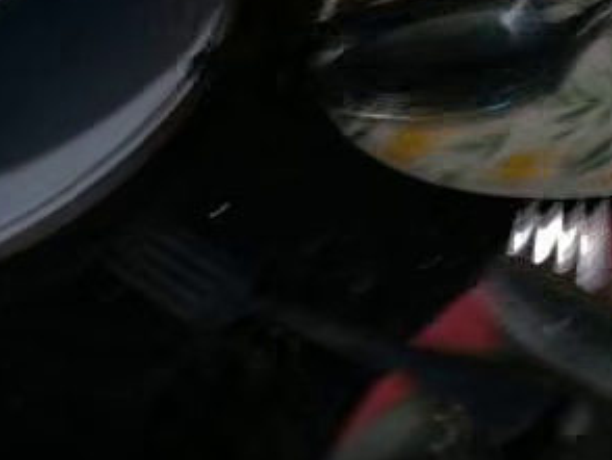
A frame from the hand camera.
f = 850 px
Distance of point (x=205, y=265) from the lens?
(A) 31.6 centimeters (B) 126.2 centimeters (C) 15.8 centimeters (D) 63.2 centimeters
Answer: A
Please tell me whether point (x=479, y=42) or point (x=290, y=294) is farther from the camera.
(A) point (x=290, y=294) (B) point (x=479, y=42)
Answer: A
Looking at this photo, what's the depth of point (x=602, y=213)?
(A) 9.6 centimeters (B) 4.4 centimeters (C) 21.0 centimeters (D) 46.0 centimeters
Answer: C
